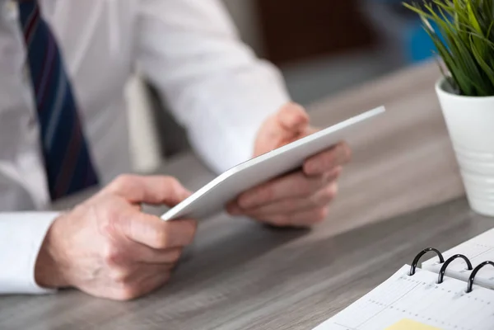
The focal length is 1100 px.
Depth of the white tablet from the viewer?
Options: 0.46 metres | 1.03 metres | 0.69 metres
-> 1.03 metres
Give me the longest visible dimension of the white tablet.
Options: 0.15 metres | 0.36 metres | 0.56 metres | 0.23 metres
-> 0.23 metres
